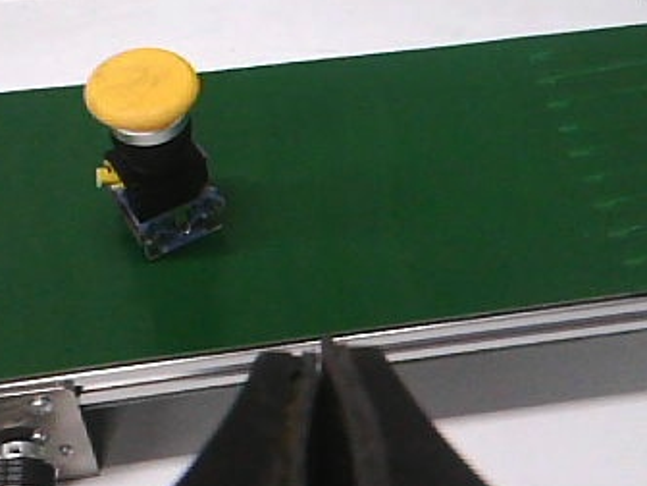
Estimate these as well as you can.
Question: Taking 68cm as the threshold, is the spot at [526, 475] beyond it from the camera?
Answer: no

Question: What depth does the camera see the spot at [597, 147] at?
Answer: roughly 39.6cm

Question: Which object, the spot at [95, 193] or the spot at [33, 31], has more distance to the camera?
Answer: the spot at [33, 31]

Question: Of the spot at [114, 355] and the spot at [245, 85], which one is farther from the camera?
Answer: the spot at [245, 85]

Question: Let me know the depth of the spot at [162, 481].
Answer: roughly 38.2cm

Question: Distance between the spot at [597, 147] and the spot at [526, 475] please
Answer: roughly 13.7cm

